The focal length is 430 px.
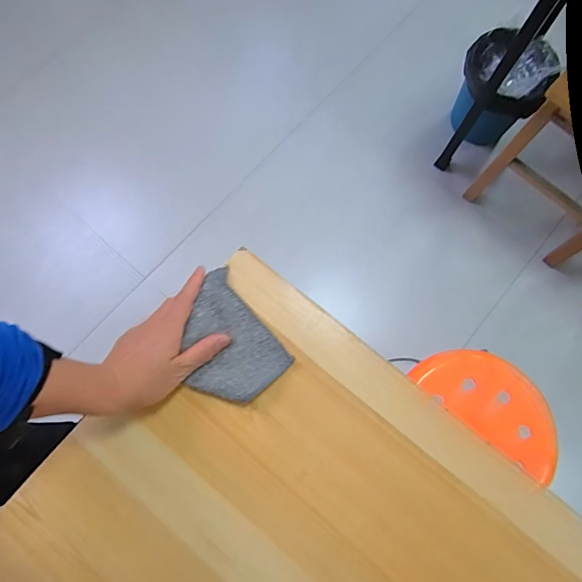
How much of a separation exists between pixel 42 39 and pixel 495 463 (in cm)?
198.0

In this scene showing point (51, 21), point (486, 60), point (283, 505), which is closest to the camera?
point (283, 505)

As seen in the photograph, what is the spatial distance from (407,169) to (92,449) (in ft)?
3.669

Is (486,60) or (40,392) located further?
(486,60)

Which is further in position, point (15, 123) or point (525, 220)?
point (15, 123)

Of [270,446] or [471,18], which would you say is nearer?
[270,446]

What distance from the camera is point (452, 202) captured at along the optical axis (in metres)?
1.258

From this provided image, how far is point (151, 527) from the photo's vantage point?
417 millimetres

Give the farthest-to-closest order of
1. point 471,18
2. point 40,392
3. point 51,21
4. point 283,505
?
point 51,21, point 471,18, point 283,505, point 40,392

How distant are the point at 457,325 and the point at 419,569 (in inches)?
33.87

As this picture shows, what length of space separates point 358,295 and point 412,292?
15.2 centimetres

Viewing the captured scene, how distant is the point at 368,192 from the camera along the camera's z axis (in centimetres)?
126.7

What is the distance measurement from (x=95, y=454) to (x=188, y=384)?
0.379 ft

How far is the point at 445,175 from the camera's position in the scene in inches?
49.97

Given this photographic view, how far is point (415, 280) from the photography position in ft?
4.036

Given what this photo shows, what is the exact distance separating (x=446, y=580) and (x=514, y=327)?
0.910 meters

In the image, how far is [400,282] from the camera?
124.1 centimetres

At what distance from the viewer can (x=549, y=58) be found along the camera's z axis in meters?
1.099

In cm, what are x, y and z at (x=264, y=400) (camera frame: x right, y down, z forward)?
(-2.7, 11.1, 43.9)

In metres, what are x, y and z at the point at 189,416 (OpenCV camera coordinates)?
(-0.103, 0.127, 0.438)

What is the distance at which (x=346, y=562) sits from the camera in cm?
40.4

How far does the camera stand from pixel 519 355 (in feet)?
3.769

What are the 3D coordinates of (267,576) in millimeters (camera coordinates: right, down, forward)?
(-22, 264, 398)
